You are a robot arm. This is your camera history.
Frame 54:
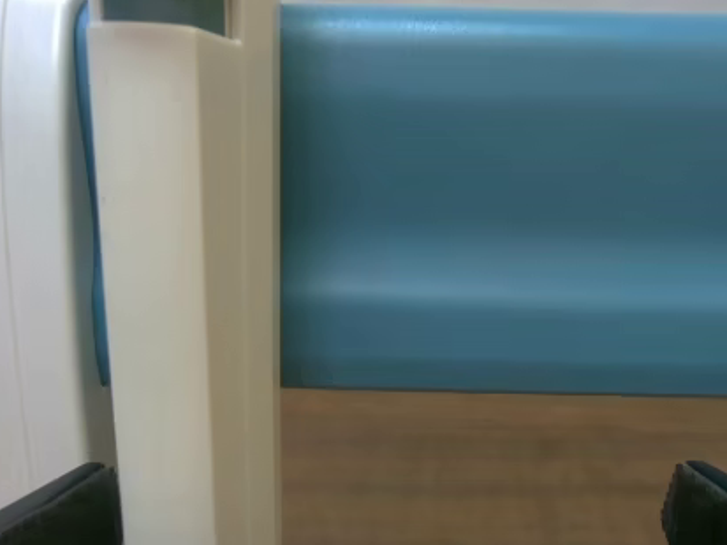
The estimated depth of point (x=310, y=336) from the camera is 11.0 cm.
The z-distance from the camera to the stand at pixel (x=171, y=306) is 7.5 cm.
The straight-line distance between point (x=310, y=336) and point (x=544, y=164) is 5.3 cm.
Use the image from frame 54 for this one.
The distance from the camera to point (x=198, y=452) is 7.9 cm.
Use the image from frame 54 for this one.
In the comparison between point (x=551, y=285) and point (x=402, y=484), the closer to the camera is point (x=551, y=285).
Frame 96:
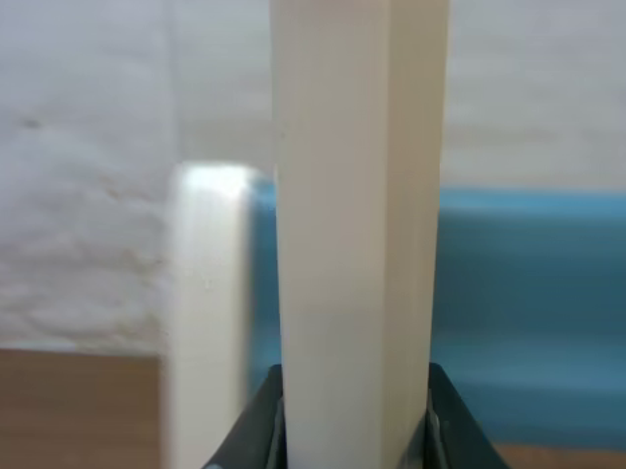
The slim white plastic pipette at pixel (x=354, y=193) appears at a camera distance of 6.2 cm.
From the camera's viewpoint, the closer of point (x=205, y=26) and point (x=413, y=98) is point (x=413, y=98).
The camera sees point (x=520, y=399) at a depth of 11.0 cm.
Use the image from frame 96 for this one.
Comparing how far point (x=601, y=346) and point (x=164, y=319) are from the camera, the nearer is point (x=601, y=346).
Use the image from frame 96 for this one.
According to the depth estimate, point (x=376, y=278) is 6.4 cm from the camera.
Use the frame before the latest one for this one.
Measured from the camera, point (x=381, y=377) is 11.2 cm away.
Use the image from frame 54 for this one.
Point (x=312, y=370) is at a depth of 11.2 cm.
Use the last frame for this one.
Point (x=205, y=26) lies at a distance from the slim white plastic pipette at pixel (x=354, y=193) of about 36.5 cm.
